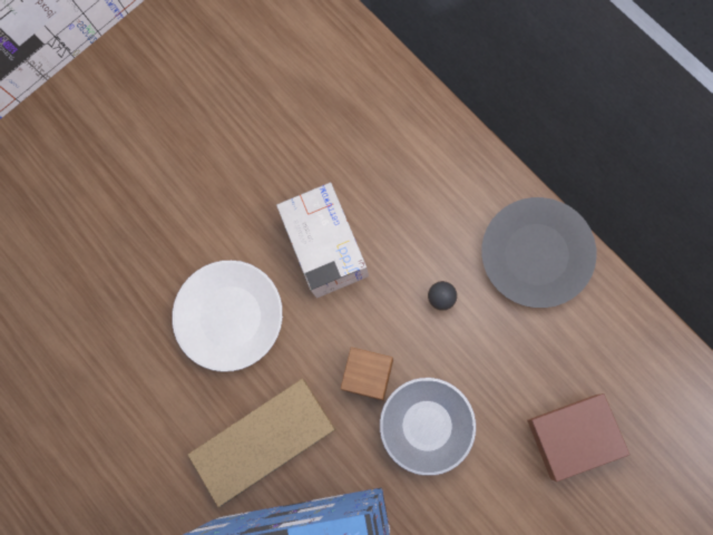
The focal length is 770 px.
Taking depth into account, the bowl near (428, 426) and the box near (261, 443) are 22.2 centimeters apart.
The actual distance between the point at (693, 402) and the plate near (538, 252) is close to 27.9 centimeters.
The estimated depth of the box near (261, 443) from the camera is 101.2 centimeters.
The image puts the bowl near (428, 426) at a depth of 101.8 centimeters.
From the viewpoint of this photo, the plate near (538, 252) is 105.4 centimeters away.
From the lens, the point at (531, 198) is about 105.3 centimeters away.
